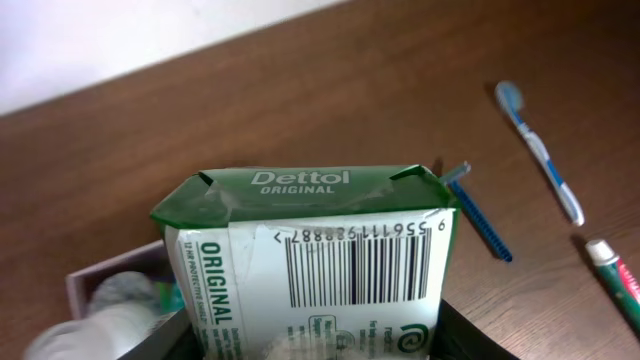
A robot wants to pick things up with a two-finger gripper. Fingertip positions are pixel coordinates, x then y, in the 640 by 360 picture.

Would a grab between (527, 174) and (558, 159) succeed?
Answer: Yes

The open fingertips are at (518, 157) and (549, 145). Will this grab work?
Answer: Yes

